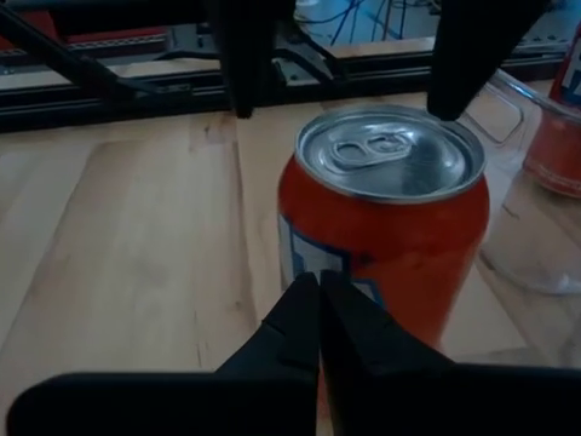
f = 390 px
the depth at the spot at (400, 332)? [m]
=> 0.070 meters
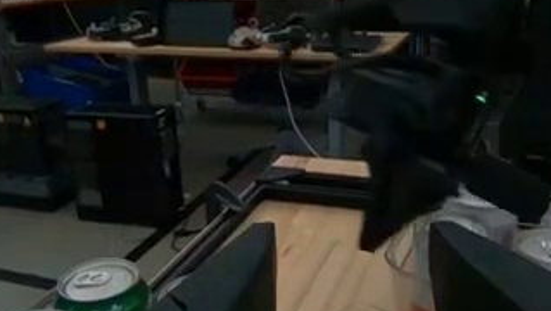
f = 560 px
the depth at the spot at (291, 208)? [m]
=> 0.790 meters
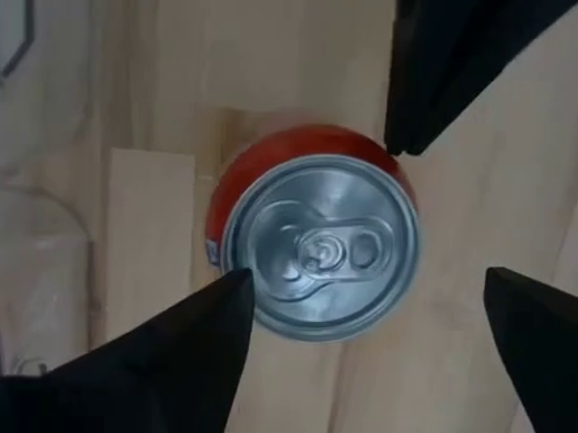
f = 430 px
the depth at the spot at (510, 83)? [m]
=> 0.228 meters
